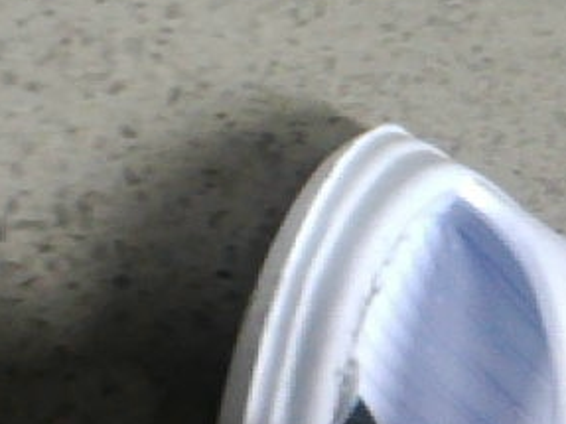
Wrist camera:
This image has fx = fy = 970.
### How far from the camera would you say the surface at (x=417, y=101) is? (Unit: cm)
19.2 centimetres

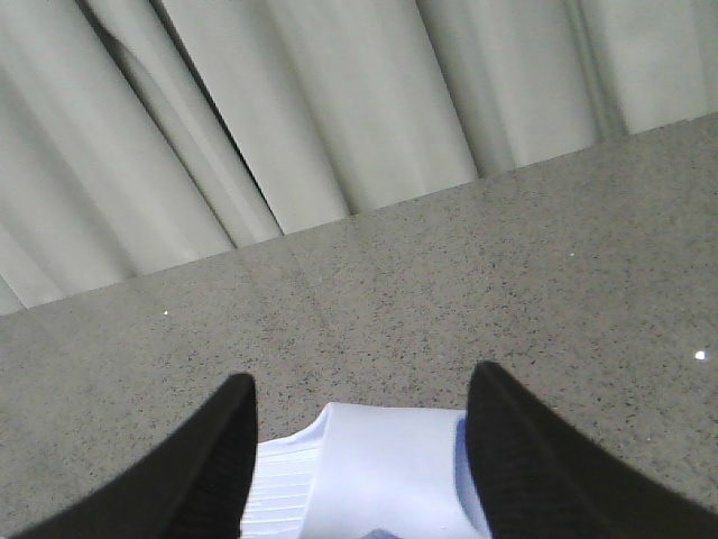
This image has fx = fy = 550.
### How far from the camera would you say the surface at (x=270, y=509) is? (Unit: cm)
33.9 centimetres

